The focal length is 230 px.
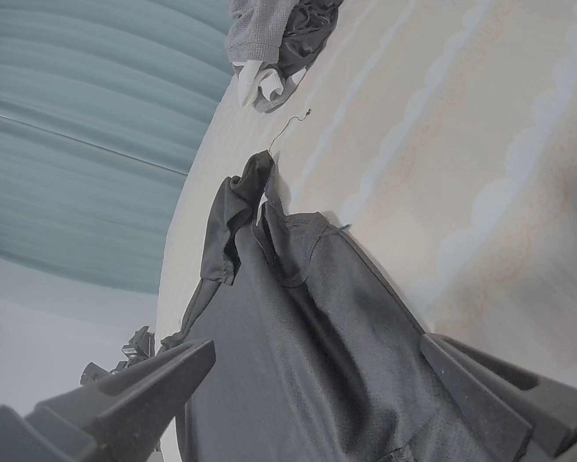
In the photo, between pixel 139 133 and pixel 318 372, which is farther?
pixel 139 133

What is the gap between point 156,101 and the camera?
1244 millimetres

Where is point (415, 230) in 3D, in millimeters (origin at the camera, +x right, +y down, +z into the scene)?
(67, 0, 109)

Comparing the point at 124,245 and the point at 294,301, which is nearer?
the point at 294,301

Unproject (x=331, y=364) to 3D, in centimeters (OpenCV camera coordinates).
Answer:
(2.4, 8.0, 12.3)

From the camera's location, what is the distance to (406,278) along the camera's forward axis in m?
0.108

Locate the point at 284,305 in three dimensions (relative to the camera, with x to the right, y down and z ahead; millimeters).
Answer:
(-4, 53, 157)

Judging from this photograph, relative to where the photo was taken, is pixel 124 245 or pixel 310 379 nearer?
pixel 310 379

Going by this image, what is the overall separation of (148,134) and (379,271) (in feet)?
5.742

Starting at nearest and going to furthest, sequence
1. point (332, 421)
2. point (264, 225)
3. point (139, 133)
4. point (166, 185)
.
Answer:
point (332, 421)
point (264, 225)
point (139, 133)
point (166, 185)

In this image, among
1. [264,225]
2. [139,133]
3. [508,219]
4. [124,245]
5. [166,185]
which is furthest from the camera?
[124,245]

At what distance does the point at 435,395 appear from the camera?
7.4cm

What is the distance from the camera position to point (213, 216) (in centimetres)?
28.0

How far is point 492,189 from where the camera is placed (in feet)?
0.258

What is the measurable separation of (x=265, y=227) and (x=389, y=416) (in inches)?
7.11

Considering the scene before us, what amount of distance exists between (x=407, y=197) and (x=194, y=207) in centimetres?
70.7

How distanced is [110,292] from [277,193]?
113.06 inches

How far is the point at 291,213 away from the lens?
21.5cm

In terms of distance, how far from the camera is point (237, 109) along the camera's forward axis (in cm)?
58.3

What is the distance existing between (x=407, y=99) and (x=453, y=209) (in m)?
0.088

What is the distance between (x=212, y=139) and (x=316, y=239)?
0.813 metres

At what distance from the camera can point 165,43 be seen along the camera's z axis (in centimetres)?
102.2

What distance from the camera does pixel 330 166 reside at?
0.604 ft
